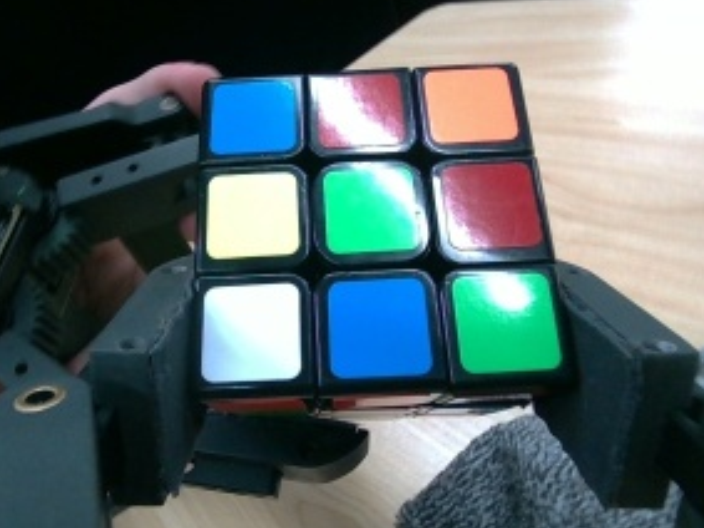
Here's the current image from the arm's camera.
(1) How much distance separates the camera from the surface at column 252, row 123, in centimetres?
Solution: 9.4 centimetres
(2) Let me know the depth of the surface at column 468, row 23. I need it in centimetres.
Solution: 53.5 centimetres
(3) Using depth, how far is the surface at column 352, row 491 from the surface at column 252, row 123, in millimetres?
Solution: 169 millimetres
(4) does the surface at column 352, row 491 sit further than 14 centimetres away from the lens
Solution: Yep
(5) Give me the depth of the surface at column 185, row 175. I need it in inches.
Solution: 6.0 inches
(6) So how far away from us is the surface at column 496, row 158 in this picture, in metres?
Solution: 0.092 metres
